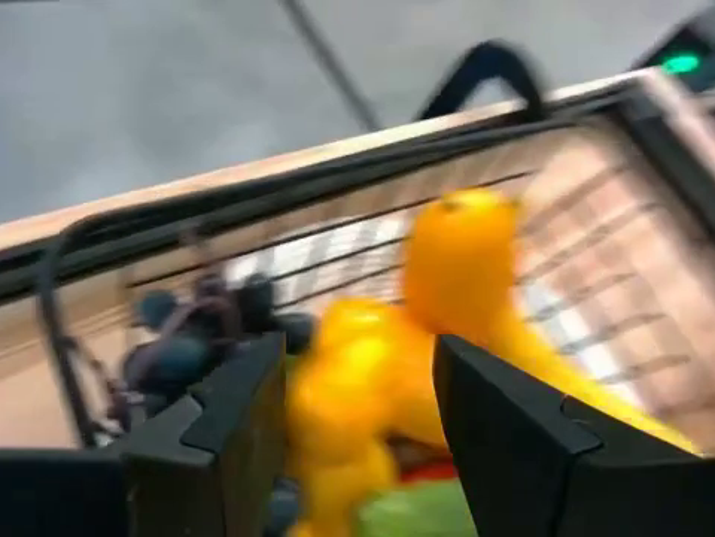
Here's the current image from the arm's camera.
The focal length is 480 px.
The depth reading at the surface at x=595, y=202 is 44.4 centimeters.
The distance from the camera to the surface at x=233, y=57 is 156.8 centimeters.
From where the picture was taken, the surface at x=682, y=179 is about 50.4 centimeters away.
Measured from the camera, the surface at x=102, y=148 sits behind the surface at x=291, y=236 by 93.0 centimeters.
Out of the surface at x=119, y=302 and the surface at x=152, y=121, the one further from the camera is the surface at x=152, y=121.
